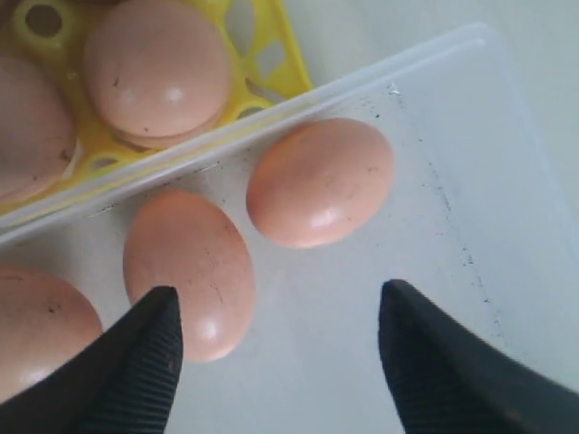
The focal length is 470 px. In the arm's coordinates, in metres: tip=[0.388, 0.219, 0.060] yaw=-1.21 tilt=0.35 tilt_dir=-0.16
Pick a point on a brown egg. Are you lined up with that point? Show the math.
Brown egg: at (184, 246)
Where the gripper would land: (255, 280)
Error right in the image ≈ -0.024 m
Error up in the image ≈ 0.013 m
Image right, in the arm's axes = (cos(yaw), sin(yaw)) = (cos(-1.21), sin(-1.21)) = (0.353, -0.936)
Image up, in the arm's axes = (-sin(yaw), cos(yaw)) = (0.936, 0.353)
Move = error right × image right + error up × image up = -0.024 × (0.353, -0.936) + 0.013 × (0.936, 0.353) = (0.004, 0.027) m
Target = tip + move = (0.388, 0.219) + (0.004, 0.027) = (0.392, 0.246) m
Length of the move = √(0.004² + 0.027²) = 0.027 m
Lined up (within 0.02 m)? 0.027 ≥ 0.02, so no
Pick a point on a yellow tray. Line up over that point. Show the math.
Yellow tray: at (246, 9)
Where the gripper would land: (255, 280)
Error right in the image ≈ -0.002 m
Error up in the image ≈ 0.096 m
Image right, in the arm's axes = (cos(yaw), sin(yaw)) = (cos(-1.21), sin(-1.21)) = (0.353, -0.936)
Image up, in the arm's axes = (-sin(yaw), cos(yaw)) = (0.936, 0.353)
Move = error right × image right + error up × image up = -0.002 × (0.353, -0.936) + 0.096 × (0.936, 0.353) = (0.089, 0.036) m
Target = tip + move = (0.388, 0.219) + (0.089, 0.036) = (0.477, 0.255) m
Length of the move = √(0.089² + 0.036²) = 0.096 m
Already lined up (within 0.02 m)? 0.096 ≥ 0.02, so no
